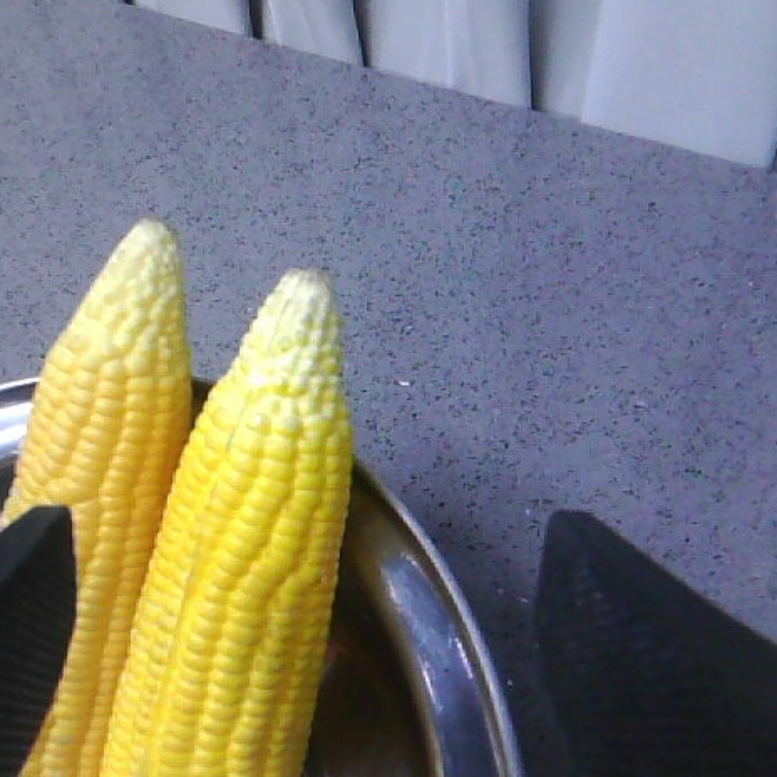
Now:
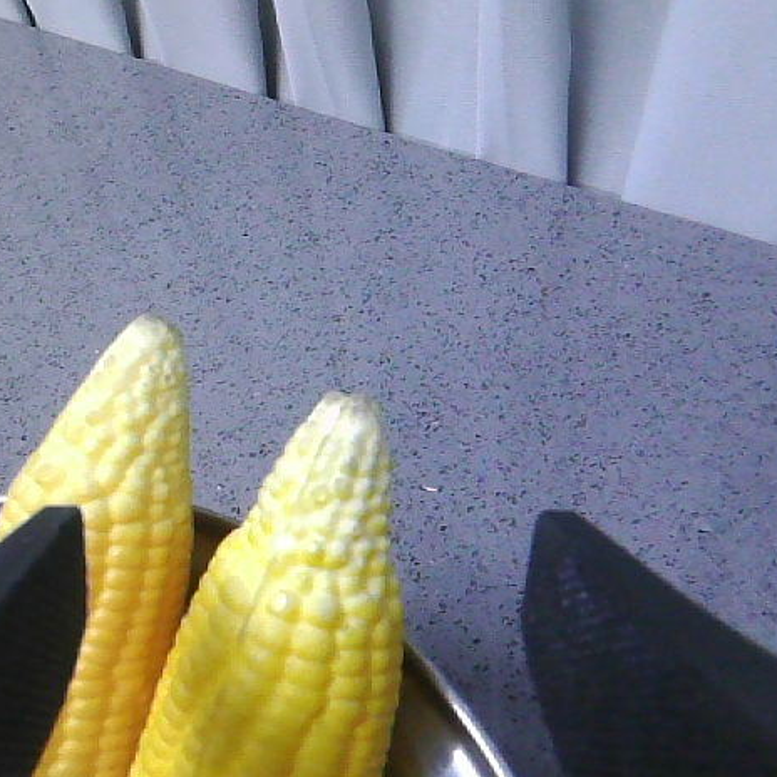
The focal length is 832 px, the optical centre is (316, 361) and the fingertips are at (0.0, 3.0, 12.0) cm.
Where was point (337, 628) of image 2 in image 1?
[298, 438]
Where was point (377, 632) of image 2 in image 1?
[330, 442]
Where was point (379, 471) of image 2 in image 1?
[329, 325]
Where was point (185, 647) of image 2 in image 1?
[187, 463]
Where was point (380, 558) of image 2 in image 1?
[332, 390]
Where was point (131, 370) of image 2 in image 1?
[138, 260]
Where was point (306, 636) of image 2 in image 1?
[275, 443]
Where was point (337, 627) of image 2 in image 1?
[298, 437]
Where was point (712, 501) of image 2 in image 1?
[647, 381]
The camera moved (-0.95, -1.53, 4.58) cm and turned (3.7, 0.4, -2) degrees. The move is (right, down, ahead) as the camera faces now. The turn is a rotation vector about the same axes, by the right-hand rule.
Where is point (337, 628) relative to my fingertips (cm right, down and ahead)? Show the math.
In image 1: (298, 438)
Lens distortion: small
With the camera's turn undone = (298, 438) rotated by (-3.7, -0.4, 2) degrees = (288, 492)
Disparity in y = 492 - 628 = -136 px
Pixels from centre = 492 - 361 = 131 px
Depth = (focal length * move down - pixels from centre * move ahead) / disparity = (832 * (-1.53) - 131 * 4.58) / (-136) = (-1272.96 - 599.98) / (-136) = -1872.94 / (-136) = 13.8 cm
Right of the camera = (x - centre x) * depth / focal length = (337 - 316) * 13.8 / 832 = 0.3 cm
Down from the camera = (y - centre y) * depth / focal length = (628 - 361) * 13.8 / 832 = 4.4 cm
From the fingertips = (right, down, depth) - fingertips = (0.3, 4.4, 13.8) - (0.0, 3.0, 12.0) = (0.3, 1.4, 1.8) cm
Would closing now pinch that exact spot? no
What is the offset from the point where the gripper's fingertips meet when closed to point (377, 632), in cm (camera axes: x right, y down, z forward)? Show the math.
In image 1: (330, 442)
Lens distortion: small
With the camera's turn undone = (330, 442) rotated by (-3.7, -0.4, 2) degrees = (320, 497)
Disparity in y = 497 - 632 = -135 px
Pixels from centre = 497 - 361 = 136 px
Depth = (focal length * move down - pixels from centre * move ahead) / disparity = (832 * (-1.53) - 136 * 4.58) / (-135) = (-1272.96 - 622.88) / (-135) = -1895.84 / (-135) = 14.0 cm
Right of the camera = (x - centre x) * depth / focal length = (377 - 316) * 14.0 / 832 = 1.0 cm
Down from the camera = (y - centre y) * depth / focal length = (632 - 361) * 14.0 / 832 = 4.6 cm
From the fingertips = (right, down, depth) - fingertips = (1.0, 4.6, 14.0) - (0.0, 3.0, 12.0) = (1.0, 1.6, 2.0) cm
Would closing now pinch that exact spot? no
